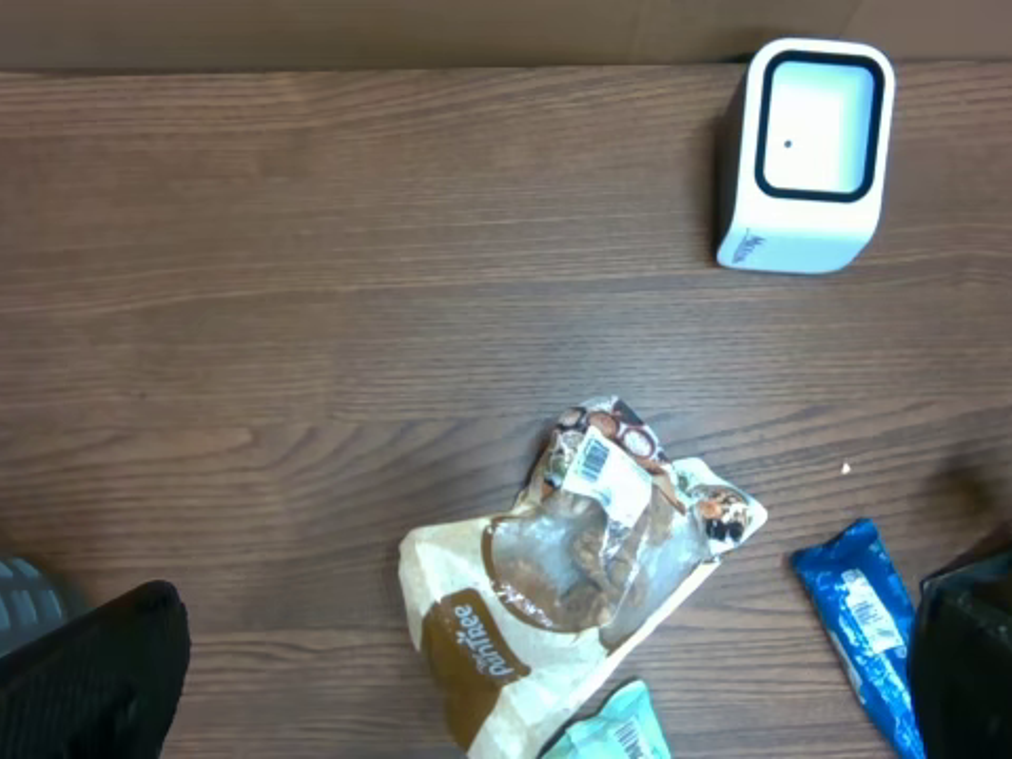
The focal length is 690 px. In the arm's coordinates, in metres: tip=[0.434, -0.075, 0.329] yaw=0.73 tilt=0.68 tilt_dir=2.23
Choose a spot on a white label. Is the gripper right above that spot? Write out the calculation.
White label: at (876, 620)
Where the gripper would land: (502, 562)
Gap right in the image ≈ 0.220 m
Gap up in the image ≈ -0.033 m
Image right, in the arm's axes = (cos(yaw), sin(yaw)) = (cos(0.73), sin(0.73)) = (0.745, 0.667)
Image up, in the arm's axes = (-sin(yaw), cos(yaw)) = (-0.667, 0.745)
Move = gap right × image right + gap up × image up = 0.220 × (0.745, 0.667) + (-0.033) × (-0.667, 0.745) = (0.186, 0.122) m
New position = tip + move = (0.434, -0.075) + (0.186, 0.122) = (0.620, 0.047) m
Length of the move = √(0.186² + 0.122²) = 0.222 m
Lined up (within 0.02 m)? 0.222 ≥ 0.02, so no
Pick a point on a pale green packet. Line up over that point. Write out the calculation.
Pale green packet: at (623, 726)
Where the gripper would land: (502, 562)
Gap right in the image ≈ 0.070 m
Gap up in the image ≈ -0.091 m
Image right, in the arm's axes = (cos(yaw), sin(yaw)) = (cos(0.73), sin(0.73)) = (0.745, 0.667)
Image up, in the arm's axes = (-sin(yaw), cos(yaw)) = (-0.667, 0.745)
Move = gap right × image right + gap up × image up = 0.070 × (0.745, 0.667) + (-0.091) × (-0.667, 0.745) = (0.113, -0.021) m
New position = tip + move = (0.434, -0.075) + (0.113, -0.021) = (0.547, -0.096) m
Length of the move = √(0.113² + (-0.021)²) = 0.115 m
Lined up to begin with (within 0.02 m)? 0.115 ≥ 0.02, so no
